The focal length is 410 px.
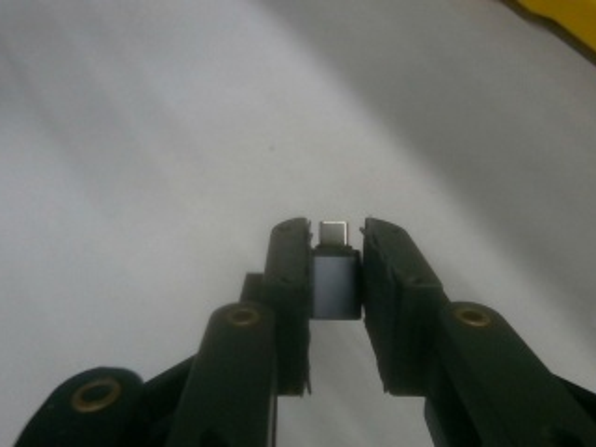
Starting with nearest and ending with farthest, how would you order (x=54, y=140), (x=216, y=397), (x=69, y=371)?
(x=216, y=397) < (x=69, y=371) < (x=54, y=140)

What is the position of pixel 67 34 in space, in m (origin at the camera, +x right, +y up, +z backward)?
(-0.101, 0.083, -0.176)

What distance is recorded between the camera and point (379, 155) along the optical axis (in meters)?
0.159

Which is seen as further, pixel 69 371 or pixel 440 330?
pixel 69 371

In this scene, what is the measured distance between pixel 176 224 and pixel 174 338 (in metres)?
0.040

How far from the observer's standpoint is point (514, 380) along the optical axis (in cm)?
5.5

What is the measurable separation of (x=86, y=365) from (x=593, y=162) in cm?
20.0

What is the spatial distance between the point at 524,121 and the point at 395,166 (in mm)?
59

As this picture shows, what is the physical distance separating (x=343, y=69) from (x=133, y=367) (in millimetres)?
141

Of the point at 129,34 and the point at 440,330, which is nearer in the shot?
the point at 440,330

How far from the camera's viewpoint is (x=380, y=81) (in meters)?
0.172

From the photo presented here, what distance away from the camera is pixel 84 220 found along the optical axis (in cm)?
14.7

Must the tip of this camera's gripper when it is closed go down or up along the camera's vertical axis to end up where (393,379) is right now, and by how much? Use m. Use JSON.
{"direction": "down", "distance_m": 0.023}

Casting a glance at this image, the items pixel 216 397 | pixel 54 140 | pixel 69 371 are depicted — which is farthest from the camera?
pixel 54 140

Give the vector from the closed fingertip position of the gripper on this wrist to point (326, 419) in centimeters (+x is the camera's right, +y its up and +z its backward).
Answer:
(0.0, -5.5, -1.3)

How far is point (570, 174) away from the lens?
158 mm

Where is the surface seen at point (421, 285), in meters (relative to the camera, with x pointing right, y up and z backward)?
(0.022, -0.011, -0.071)

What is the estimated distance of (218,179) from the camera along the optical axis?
6.05 inches

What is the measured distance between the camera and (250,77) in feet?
0.560

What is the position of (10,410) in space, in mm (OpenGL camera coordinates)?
(-89, -58, -125)

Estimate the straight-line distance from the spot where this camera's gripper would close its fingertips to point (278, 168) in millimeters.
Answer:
54

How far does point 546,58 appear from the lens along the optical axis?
17.8 centimetres

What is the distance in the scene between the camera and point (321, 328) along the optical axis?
13.5 centimetres

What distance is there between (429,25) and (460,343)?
0.166 meters

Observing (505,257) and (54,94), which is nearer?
(505,257)

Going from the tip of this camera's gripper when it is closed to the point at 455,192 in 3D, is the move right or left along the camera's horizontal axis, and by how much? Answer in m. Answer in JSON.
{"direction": "right", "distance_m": 0.051}

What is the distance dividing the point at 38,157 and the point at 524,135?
19.2cm
